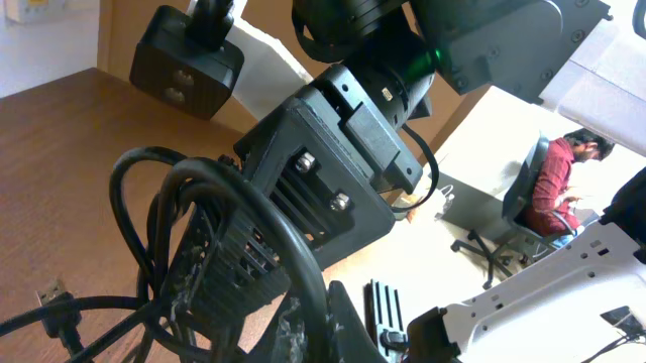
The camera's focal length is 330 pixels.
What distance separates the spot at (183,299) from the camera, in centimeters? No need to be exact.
15 centimeters
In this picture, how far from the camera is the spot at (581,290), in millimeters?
286 millimeters
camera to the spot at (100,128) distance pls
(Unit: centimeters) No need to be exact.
63 centimeters
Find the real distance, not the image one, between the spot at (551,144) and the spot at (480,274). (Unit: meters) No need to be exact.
1.03 meters
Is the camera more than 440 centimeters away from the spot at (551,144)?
no
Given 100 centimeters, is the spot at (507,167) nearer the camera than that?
no
